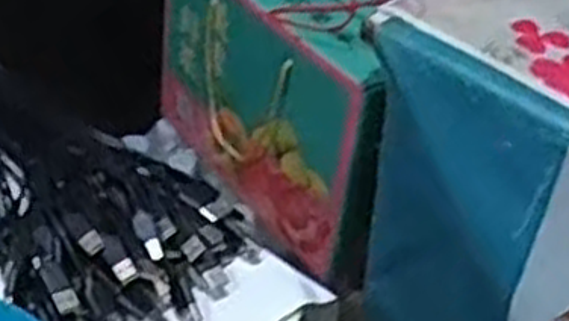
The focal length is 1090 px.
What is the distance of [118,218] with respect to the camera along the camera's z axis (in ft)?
2.148

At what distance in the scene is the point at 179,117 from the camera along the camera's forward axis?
1.234 metres

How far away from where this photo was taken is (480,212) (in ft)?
3.008

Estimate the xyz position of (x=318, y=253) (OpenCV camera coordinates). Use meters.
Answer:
(0.034, 0.093, 1.090)

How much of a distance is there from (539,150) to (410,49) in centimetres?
12.9

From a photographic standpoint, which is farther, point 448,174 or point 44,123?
point 448,174

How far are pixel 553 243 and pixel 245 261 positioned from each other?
0.958ft

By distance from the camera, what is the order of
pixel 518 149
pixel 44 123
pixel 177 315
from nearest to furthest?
pixel 177 315, pixel 44 123, pixel 518 149

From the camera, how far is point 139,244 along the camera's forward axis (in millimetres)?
642

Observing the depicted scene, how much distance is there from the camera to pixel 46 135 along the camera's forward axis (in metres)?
0.720

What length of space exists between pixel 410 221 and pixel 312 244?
14.4cm

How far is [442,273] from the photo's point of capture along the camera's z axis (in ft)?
3.225

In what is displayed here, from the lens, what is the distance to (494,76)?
2.805ft

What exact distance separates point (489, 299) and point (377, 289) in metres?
0.131

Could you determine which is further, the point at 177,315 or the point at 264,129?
the point at 264,129

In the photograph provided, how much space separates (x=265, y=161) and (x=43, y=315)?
1.739ft

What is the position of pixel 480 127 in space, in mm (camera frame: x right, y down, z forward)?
(155, -26, 874)

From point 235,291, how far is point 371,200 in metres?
0.362

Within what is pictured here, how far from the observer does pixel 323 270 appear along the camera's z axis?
3.560 feet

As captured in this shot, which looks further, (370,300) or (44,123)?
(370,300)

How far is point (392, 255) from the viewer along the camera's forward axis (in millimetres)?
1016

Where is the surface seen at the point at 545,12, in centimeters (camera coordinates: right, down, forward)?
(22.3, -12.6, 95.1)

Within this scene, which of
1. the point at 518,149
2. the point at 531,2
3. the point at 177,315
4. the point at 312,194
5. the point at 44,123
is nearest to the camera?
the point at 177,315
